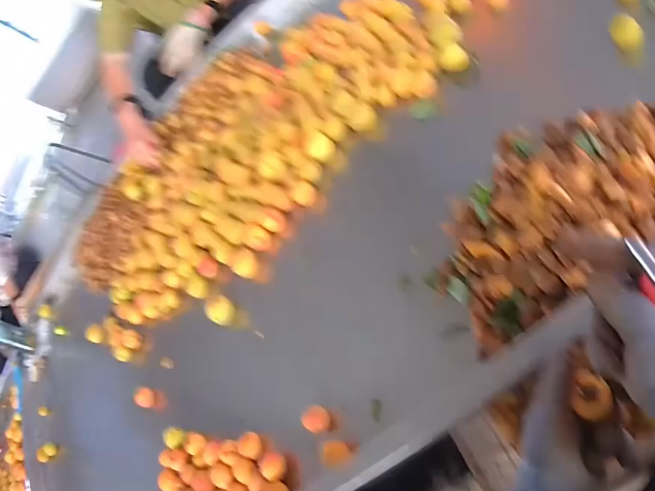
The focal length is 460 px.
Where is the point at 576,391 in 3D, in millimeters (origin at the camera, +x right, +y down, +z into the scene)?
(179, 103, 287)

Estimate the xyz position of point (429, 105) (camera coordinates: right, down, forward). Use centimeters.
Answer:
(13.2, -19.8, 61.5)

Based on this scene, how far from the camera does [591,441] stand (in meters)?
0.269

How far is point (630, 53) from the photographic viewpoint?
466mm

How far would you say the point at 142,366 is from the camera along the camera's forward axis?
0.898 metres

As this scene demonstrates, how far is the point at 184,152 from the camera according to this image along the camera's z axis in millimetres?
971

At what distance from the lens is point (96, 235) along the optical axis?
1131 mm

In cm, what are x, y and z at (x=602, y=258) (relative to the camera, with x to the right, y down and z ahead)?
(15.2, 0.3, 22.6)

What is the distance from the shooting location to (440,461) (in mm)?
643

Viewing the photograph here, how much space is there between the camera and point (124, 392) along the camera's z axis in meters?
0.929

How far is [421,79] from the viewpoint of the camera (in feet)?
2.054

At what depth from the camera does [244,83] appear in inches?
36.41
